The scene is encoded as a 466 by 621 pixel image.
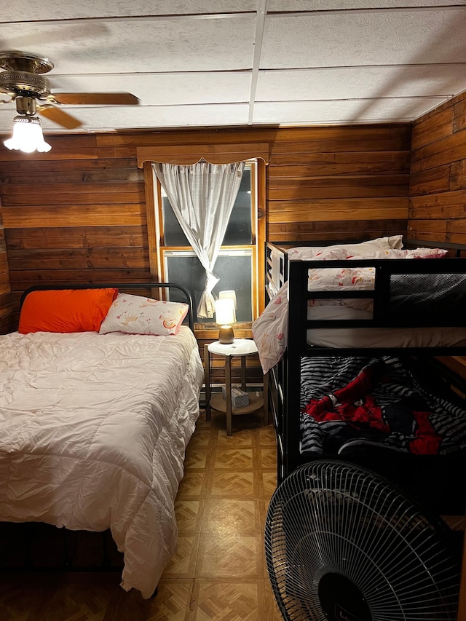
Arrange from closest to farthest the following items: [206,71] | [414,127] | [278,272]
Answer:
[206,71], [278,272], [414,127]

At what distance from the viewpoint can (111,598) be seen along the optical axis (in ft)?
5.92

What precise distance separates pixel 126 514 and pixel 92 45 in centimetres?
174

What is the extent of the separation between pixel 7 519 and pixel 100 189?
2.53 meters

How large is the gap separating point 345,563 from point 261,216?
2.85m

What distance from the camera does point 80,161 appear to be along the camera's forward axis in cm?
347

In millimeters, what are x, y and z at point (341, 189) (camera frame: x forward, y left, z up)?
(3402, -824, 921)

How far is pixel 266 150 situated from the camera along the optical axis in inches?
131

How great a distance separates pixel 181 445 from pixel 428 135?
2.53m

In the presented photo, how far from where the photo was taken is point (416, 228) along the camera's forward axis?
3238mm

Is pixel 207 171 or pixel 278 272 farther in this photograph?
pixel 207 171

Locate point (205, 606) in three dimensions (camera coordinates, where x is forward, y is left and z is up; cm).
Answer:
(178, 11, -118)

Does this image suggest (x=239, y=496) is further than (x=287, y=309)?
Yes

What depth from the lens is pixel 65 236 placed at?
3.60 m

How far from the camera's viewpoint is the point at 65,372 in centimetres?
247

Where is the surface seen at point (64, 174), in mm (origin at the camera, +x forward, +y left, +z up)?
(3504, 1323, 1069)

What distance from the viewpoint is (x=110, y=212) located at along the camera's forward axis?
354cm

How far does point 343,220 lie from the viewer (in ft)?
11.3

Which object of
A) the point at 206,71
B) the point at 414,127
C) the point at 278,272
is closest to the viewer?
the point at 206,71

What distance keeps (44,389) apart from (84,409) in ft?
1.30

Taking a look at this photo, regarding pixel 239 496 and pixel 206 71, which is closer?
pixel 206 71

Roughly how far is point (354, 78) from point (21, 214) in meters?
2.71

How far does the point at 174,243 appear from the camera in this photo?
363cm
